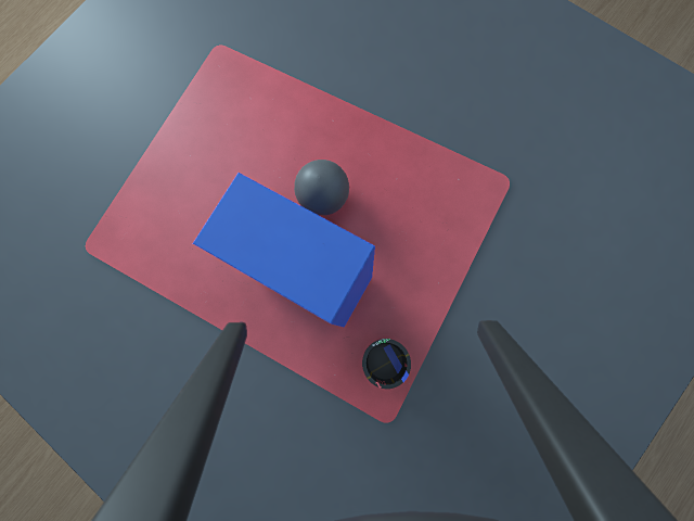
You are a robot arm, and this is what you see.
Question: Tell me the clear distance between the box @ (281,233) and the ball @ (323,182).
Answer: Approx. 2.4 centimeters

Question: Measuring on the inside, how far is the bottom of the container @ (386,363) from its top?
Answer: Approx. 3.1 centimeters

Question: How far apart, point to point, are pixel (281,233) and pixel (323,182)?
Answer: Approx. 12.3 centimeters

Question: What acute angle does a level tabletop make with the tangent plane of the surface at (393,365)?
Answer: Approx. 0 deg

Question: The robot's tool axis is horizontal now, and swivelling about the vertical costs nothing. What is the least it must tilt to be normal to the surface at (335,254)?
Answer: Approx. 90 deg

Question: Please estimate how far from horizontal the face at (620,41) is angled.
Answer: Approx. 0 deg

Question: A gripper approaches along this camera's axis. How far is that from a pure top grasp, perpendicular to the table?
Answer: Approx. 11 deg

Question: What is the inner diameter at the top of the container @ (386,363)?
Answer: Approx. 3.8 centimeters

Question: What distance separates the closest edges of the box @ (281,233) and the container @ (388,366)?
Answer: Approx. 3.0 centimeters

